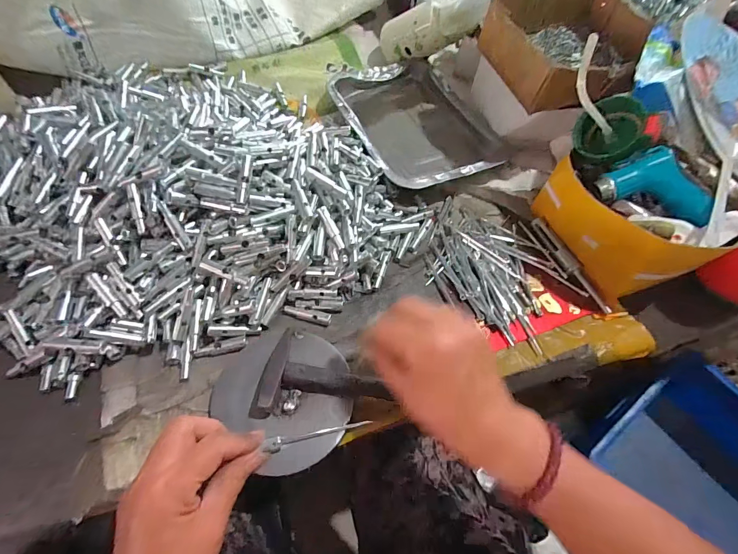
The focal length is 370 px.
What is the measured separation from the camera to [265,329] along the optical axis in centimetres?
38.2

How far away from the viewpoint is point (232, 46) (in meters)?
0.611

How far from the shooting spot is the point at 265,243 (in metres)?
0.378

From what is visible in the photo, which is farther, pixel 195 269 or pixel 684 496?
pixel 684 496

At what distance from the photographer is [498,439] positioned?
0.829 ft

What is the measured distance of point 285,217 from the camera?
387 mm

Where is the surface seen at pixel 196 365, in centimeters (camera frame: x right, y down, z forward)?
(-16.9, 8.7, 35.8)

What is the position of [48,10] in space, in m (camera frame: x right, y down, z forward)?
(-0.418, -0.347, 0.478)

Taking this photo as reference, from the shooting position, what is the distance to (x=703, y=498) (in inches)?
29.21

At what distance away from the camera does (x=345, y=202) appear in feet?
1.325

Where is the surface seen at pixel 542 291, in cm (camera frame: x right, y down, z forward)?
(19.5, 1.6, 41.2)

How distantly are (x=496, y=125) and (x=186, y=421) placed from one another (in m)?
0.517

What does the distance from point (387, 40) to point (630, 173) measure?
434 millimetres

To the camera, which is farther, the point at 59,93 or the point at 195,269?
the point at 59,93

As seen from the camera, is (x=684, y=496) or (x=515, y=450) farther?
(x=684, y=496)

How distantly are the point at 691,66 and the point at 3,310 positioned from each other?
2.476 feet

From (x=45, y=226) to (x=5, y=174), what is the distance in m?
0.090

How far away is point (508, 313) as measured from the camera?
398mm

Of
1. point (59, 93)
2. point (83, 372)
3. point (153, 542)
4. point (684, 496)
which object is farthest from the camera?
point (684, 496)

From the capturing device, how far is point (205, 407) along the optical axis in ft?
1.114

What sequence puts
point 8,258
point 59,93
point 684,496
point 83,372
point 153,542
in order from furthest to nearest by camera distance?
point 684,496
point 59,93
point 8,258
point 83,372
point 153,542

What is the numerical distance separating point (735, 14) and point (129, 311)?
3.034ft

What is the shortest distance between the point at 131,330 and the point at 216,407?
0.379 ft
